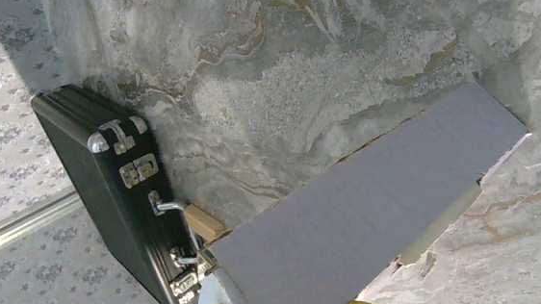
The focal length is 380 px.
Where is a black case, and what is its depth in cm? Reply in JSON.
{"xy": [106, 147], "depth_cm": 38.2}
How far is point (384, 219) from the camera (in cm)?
10.1
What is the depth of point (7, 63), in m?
0.530
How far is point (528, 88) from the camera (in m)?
0.141
